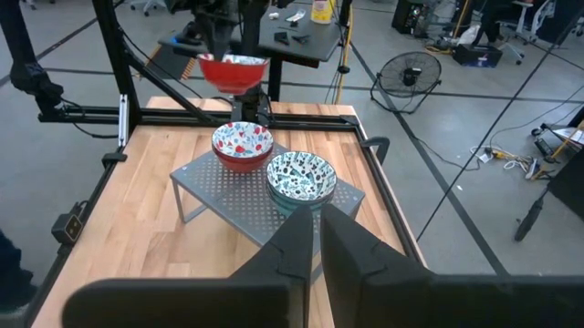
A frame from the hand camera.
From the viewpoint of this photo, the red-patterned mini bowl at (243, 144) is 0.58 m away.
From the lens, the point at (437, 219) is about 1.87 m away.
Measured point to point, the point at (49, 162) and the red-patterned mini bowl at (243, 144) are 1.87 m apart.
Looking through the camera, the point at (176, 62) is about 3.03 m away.
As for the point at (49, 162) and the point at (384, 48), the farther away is the point at (384, 48).
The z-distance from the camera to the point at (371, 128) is 2.59 m.
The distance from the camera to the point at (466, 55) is 4.02 m.
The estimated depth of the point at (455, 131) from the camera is 2.71 m.
